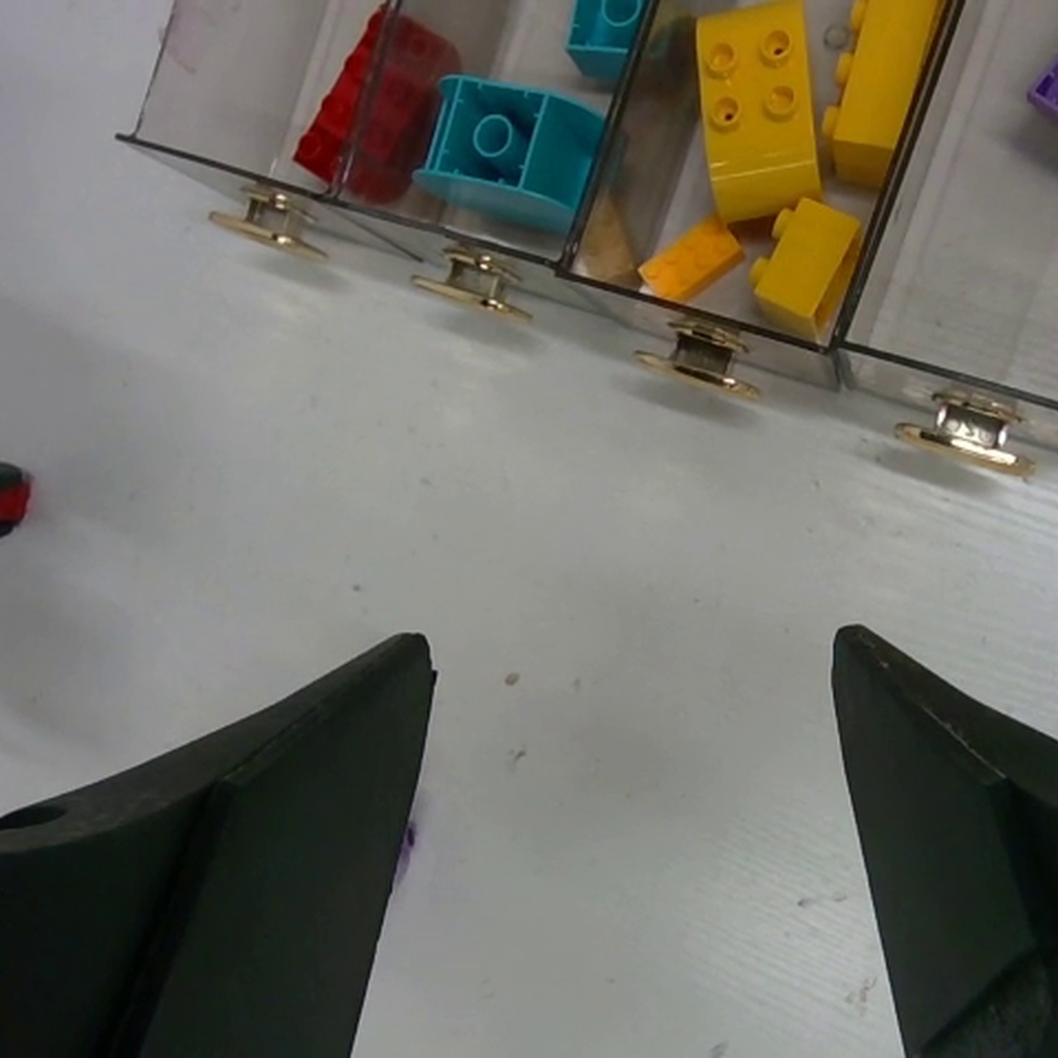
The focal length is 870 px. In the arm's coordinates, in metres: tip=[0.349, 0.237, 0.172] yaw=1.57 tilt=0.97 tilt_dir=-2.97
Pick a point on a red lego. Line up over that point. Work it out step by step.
Red lego: at (395, 126)
Spot straight below the gripper: (753, 622)
Gap right in the image ≈ -0.104 m
Gap up in the image ≈ 0.160 m
Image right, in the arm's axes = (cos(yaw), sin(yaw)) = (cos(1.57), sin(1.57)) = (0.001, 1.000)
Image up, in the arm's axes = (-sin(yaw), cos(yaw)) = (-1.000, 0.001)
Move = gap right × image right + gap up × image up = -0.104 × (0.001, 1.000) + 0.160 × (-1.000, 0.001) = (-0.160, -0.104) m
Goal = tip + move = (0.349, 0.237) + (-0.160, -0.104) = (0.189, 0.133) m
Length of the move = √((-0.160)² + (-0.104)²) = 0.191 m
Lined up before the move (within 0.02 m)? 0.191 ≥ 0.02, so no
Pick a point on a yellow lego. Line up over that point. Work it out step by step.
Yellow lego: at (752, 49)
Spot straight below the gripper: (753, 622)
Gap right in the image ≈ 0.011 m
Gap up in the image ≈ 0.165 m
Image right, in the arm's axes = (cos(yaw), sin(yaw)) = (cos(1.57), sin(1.57)) = (0.001, 1.000)
Image up, in the arm's axes = (-sin(yaw), cos(yaw)) = (-1.000, 0.001)
Move = gap right × image right + gap up × image up = 0.011 × (0.001, 1.000) + 0.165 × (-1.000, 0.001) = (-0.165, 0.011) m
Goal = tip + move = (0.349, 0.237) + (-0.165, 0.011) = (0.184, 0.248) m
Length of the move = √((-0.165)² + 0.011²) = 0.165 m
Lined up before the move (within 0.02 m)? 0.165 ≥ 0.02, so no
